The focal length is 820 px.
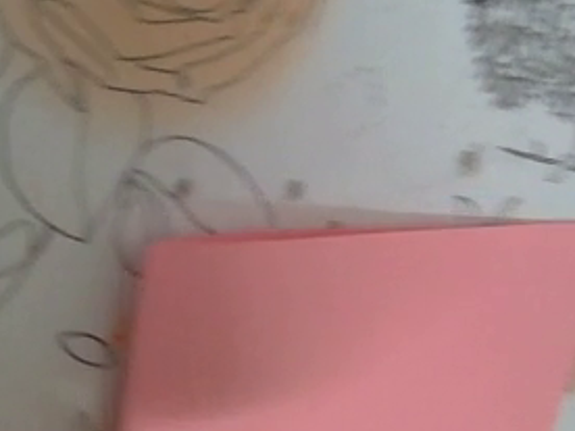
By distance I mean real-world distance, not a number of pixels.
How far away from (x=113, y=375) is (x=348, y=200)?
1.47 inches

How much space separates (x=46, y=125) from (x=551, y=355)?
0.106 meters

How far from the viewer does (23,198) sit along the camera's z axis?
0.081 meters

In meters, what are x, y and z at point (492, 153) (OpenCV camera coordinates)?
(0.030, -0.009, 0.122)

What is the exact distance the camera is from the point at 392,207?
0.113m

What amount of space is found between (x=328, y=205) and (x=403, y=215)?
0.014 meters

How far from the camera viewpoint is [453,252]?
0.403 feet

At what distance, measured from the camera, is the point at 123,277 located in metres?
0.090

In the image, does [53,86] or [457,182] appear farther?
[457,182]

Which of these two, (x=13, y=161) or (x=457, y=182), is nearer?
(x=13, y=161)

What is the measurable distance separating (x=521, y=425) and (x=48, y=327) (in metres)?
0.098

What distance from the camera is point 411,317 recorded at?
12.1cm

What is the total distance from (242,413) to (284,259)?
21 mm

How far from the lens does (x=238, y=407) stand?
0.346 ft

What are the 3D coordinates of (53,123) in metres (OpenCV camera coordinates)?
(-0.023, -0.009, 0.080)

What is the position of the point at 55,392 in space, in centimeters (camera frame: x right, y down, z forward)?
(-2.6, 2.0, 8.9)

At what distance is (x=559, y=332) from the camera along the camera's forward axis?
0.148 metres

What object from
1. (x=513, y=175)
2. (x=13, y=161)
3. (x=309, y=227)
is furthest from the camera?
(x=513, y=175)

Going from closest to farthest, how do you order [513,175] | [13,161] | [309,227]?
1. [13,161]
2. [309,227]
3. [513,175]

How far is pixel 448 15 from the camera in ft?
0.356

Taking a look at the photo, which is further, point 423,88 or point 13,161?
point 423,88

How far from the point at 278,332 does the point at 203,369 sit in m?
0.011

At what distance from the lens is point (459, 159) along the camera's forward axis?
0.118 meters
